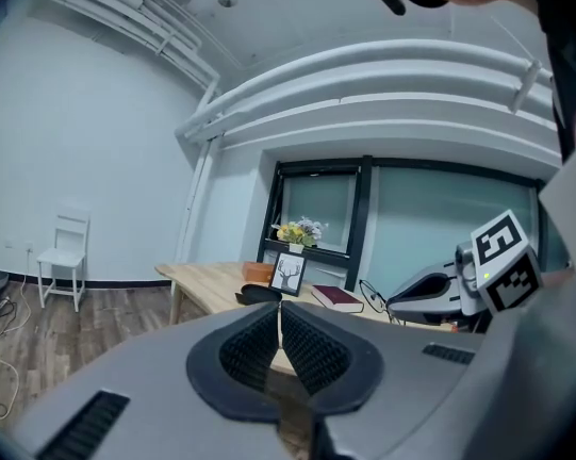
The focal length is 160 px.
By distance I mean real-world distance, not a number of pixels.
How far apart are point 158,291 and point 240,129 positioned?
2.204m

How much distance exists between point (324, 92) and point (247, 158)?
39.02 inches

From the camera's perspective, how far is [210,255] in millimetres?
1668

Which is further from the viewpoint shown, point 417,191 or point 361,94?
point 417,191

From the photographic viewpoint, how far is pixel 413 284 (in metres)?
0.185

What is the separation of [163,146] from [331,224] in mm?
2119

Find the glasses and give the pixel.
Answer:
[376,296]

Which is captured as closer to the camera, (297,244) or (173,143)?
(297,244)

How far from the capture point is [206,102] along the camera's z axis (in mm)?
1347

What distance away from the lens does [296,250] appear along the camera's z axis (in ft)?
2.714

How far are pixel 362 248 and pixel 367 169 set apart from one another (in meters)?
0.652

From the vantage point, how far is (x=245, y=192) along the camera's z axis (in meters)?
1.516

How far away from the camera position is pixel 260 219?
1.611m

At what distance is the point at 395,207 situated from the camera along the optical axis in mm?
1182

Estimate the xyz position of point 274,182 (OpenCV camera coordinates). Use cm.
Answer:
(-14.8, -51.4, 168.9)

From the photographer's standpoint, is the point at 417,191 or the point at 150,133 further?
the point at 150,133

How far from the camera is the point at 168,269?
65.6cm

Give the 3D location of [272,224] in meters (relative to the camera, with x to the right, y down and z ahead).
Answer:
(-0.170, -0.063, 1.693)
